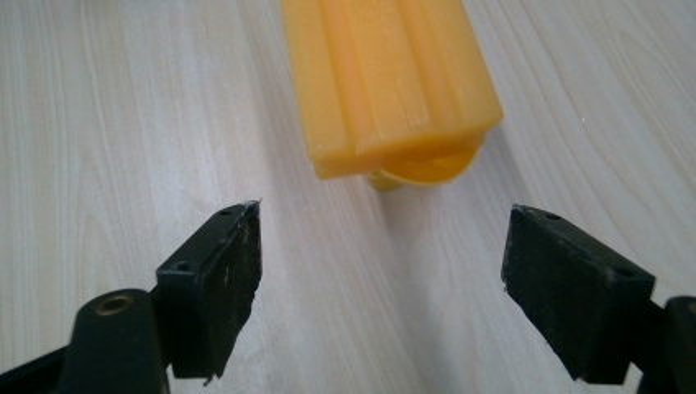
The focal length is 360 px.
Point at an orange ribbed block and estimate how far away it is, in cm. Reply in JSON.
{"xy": [398, 99], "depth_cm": 12.7}
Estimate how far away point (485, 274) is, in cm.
19.2
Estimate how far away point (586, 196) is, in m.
0.201
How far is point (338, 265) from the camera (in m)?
0.198
